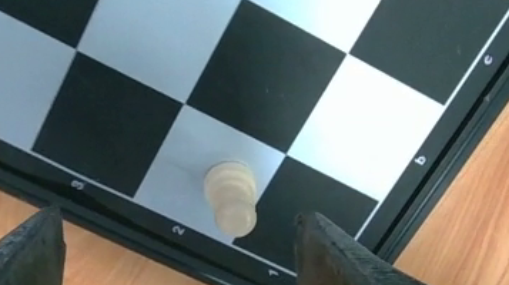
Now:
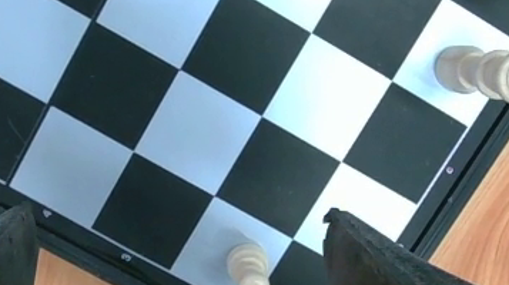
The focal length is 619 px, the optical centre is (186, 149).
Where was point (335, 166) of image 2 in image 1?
[340, 59]
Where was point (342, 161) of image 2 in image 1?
[349, 53]
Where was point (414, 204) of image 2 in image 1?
[440, 105]
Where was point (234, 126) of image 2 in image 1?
[206, 10]
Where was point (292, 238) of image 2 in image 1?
[286, 153]
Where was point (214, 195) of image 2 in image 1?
[184, 103]
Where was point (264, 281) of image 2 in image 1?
[250, 211]
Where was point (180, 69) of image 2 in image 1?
out of view
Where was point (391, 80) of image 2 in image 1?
out of view
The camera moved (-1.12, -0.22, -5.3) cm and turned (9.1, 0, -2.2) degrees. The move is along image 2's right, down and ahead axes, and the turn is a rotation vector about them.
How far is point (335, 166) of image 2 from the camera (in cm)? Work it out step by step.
Match in image 1: (340, 59)
Lens distortion: small
Corrected for the turn = (340, 59) rotated by (-9.1, 0, 2.2) degrees = (340, 164)
Disparity in x = 340 - 335 = 5 px, too small to triangulate
Estimated depth: about 23.6 cm
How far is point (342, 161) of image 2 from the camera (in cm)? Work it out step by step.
Match in image 1: (349, 53)
Lens distortion: small
Corrected for the turn = (349, 53) rotated by (-9.1, 0, 2.2) degrees = (349, 158)
Disparity in x = 349 - 342 = 7 px, too small to triangulate
Estimated depth: about 23.6 cm
